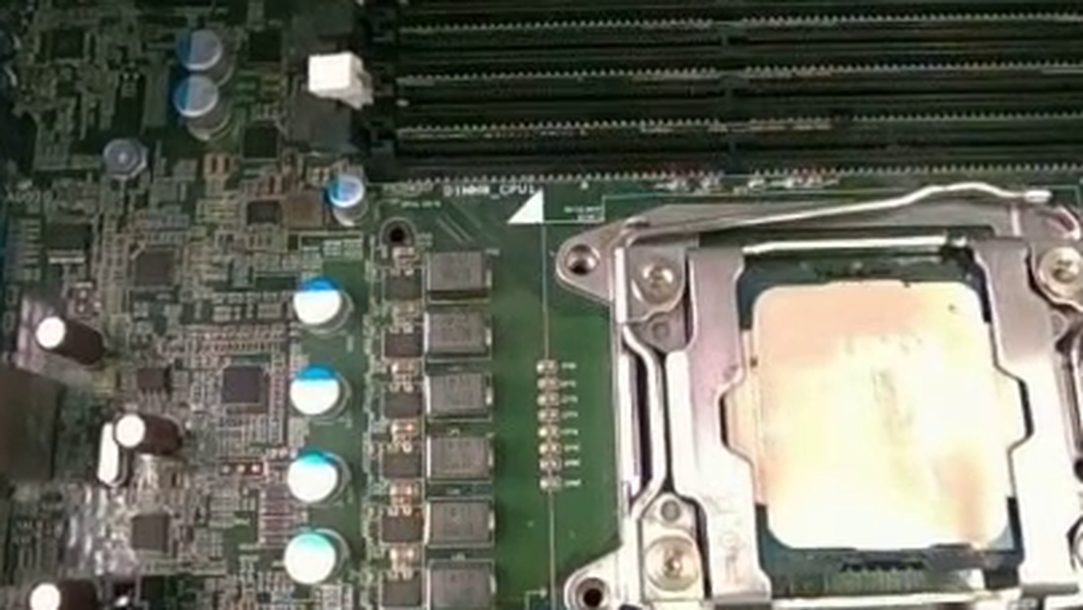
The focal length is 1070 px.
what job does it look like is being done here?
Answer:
it looks like someone is working on or inspecting a computer motherboard.
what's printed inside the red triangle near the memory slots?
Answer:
the triangle near the memory slots is white, not red, and there's no visible printing inside it.
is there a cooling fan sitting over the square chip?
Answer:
no, it's uncovered
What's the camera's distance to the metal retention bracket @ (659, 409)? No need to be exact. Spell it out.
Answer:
Eighteen centimetres.
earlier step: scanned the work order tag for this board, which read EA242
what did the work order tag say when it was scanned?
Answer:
the work order tag read EA242.
